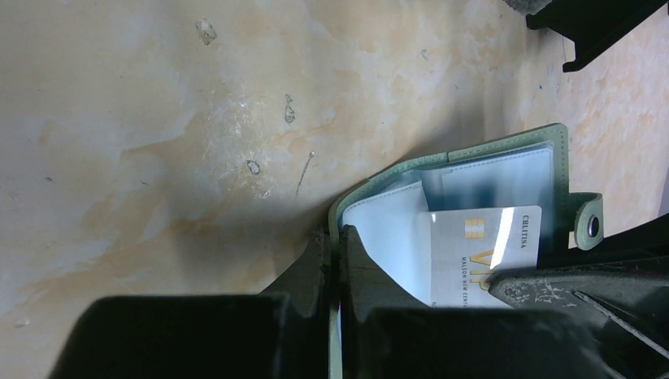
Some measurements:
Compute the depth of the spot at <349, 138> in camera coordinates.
It's roughly 154 mm from the lens.
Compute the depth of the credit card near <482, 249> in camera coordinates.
It's roughly 179 mm from the lens.
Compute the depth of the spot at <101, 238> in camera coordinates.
It's roughly 107 mm from the lens.
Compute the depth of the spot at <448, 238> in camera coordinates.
It's roughly 181 mm from the lens.
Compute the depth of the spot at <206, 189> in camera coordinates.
It's roughly 122 mm from the lens.
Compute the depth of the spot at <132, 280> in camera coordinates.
It's roughly 114 mm from the lens.
